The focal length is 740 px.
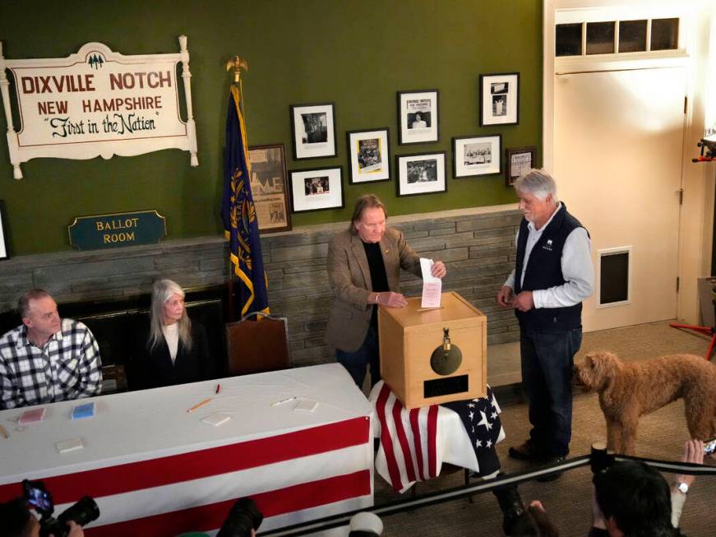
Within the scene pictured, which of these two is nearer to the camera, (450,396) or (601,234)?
(450,396)

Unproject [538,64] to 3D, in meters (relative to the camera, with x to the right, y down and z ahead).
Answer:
(1.23, -1.39, 5.01)

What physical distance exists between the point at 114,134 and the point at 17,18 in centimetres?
79

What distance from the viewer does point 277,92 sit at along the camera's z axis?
15.0 feet

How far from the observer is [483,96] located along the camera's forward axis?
16.2ft

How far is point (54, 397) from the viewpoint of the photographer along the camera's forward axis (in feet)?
10.7

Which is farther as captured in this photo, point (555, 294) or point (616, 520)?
point (555, 294)

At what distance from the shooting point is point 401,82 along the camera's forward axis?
4.80m

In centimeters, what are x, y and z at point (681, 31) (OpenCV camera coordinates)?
(236, -173, 536)

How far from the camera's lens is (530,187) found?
10.8ft

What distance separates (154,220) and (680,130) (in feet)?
12.7

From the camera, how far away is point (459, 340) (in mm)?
2988

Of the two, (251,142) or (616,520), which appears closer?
(616,520)

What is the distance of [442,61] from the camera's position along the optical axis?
4843 mm

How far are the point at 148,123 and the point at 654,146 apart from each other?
362 centimetres

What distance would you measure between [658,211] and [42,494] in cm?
487

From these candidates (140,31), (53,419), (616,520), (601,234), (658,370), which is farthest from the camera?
(601,234)

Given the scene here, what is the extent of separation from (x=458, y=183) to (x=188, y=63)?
193 cm

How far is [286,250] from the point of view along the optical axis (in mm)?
4727

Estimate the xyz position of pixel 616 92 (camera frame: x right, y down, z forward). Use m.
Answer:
(1.86, -1.27, 5.29)

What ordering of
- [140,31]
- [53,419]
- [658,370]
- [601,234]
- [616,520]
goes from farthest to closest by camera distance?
[601,234], [140,31], [658,370], [53,419], [616,520]

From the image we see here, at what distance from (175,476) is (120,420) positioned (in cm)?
40

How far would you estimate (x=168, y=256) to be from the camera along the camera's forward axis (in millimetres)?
4543
